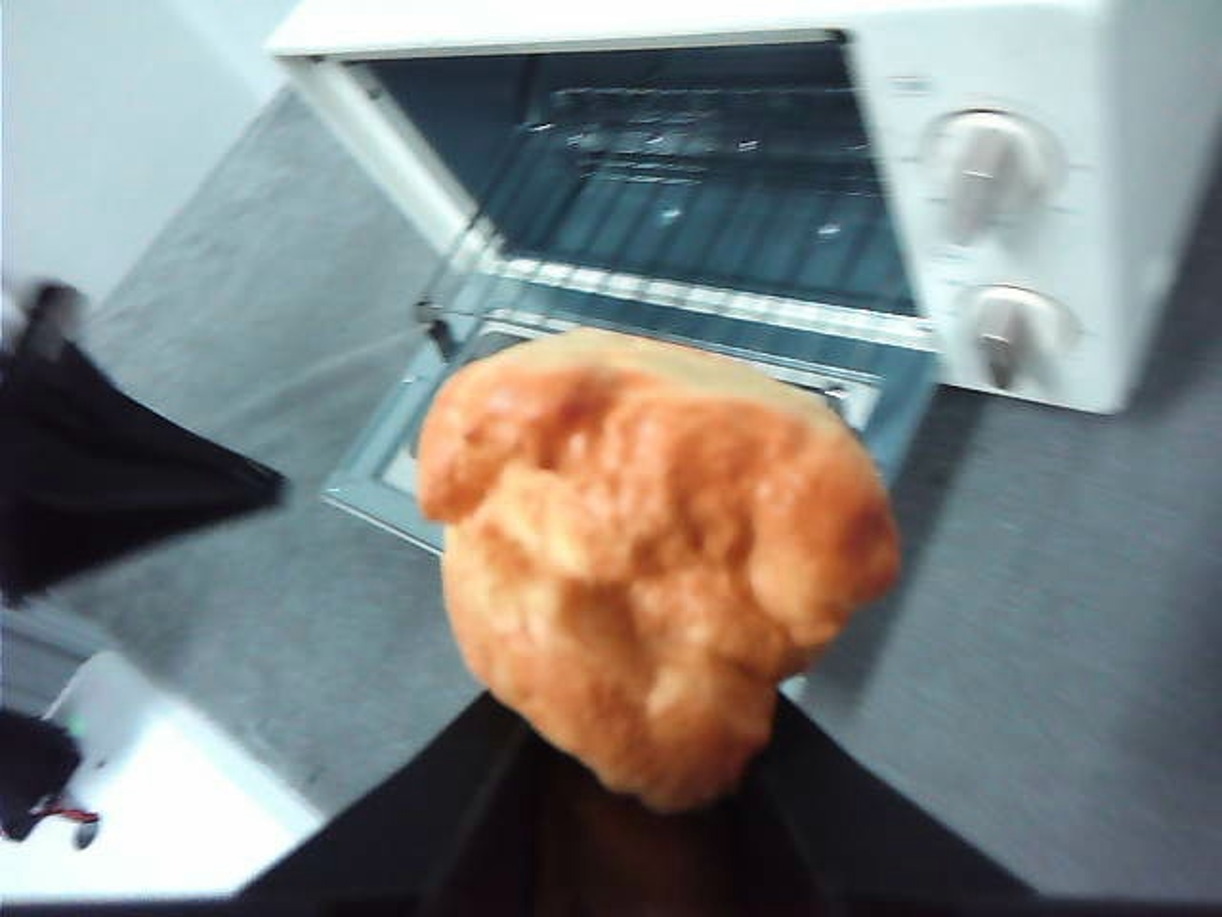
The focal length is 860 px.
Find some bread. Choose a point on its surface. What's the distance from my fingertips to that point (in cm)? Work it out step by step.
Where the fingertips would meet: at (633, 662), depth ≈ 12.3 cm
Bread: at (648, 564), depth ≈ 8.0 cm
Ahead = object depth - fingertip depth = 8.0 - 12.3 = -4.3 cm
Right of the fingertips ≈ 0.1 cm
Down from the fingertips ≈ -2.0 cm
Straight-line distance = √(ahead² + right² + down²) = √((-4.3)² + 0.1² + (-2.0)²) = 4.7 cm
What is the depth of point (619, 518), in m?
0.078
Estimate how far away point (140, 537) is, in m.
0.282
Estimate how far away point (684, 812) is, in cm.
8.6
